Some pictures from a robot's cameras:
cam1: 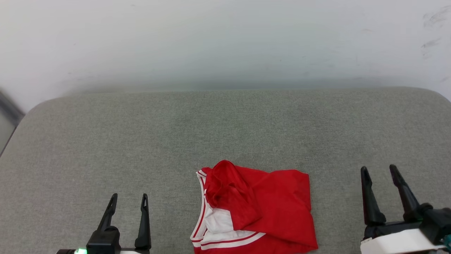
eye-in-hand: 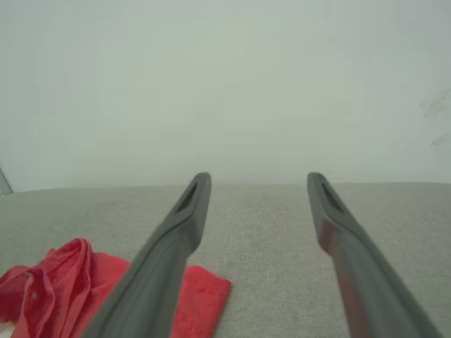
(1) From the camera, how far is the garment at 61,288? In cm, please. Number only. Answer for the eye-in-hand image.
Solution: 24
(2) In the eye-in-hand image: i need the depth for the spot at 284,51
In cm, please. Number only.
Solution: 56
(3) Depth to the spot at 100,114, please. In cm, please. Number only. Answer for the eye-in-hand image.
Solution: 75
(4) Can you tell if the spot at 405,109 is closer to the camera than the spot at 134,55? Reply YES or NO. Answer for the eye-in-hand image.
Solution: YES
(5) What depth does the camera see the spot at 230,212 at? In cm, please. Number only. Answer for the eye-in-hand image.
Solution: 40
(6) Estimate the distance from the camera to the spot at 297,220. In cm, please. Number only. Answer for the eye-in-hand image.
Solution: 35
